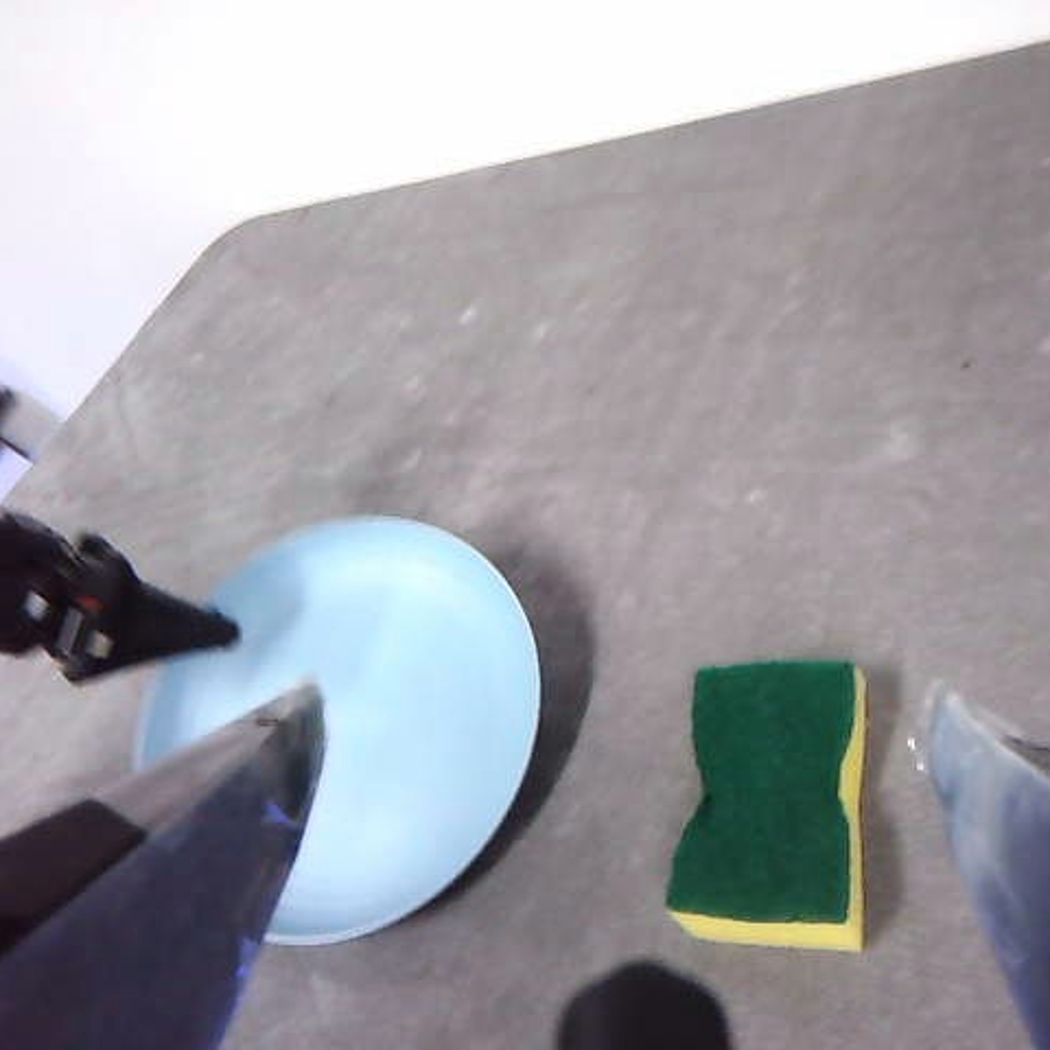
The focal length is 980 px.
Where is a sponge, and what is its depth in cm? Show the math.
Position in the image: (771, 799)
Edges: (765, 945), (768, 660)
Apparent span = sqrt((768 - 765)**2 + (945 - 660)**2) = 285 px
Physical span ~ 10.4 cm
Distance = focal length * physical span / apparent span = 980 * 10.4 / 285 = 35.8 cm
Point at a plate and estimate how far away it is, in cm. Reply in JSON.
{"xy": [359, 722], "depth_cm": 51.1}
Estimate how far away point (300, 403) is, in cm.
74.8
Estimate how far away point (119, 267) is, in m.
1.164
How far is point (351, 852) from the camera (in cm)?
46.4
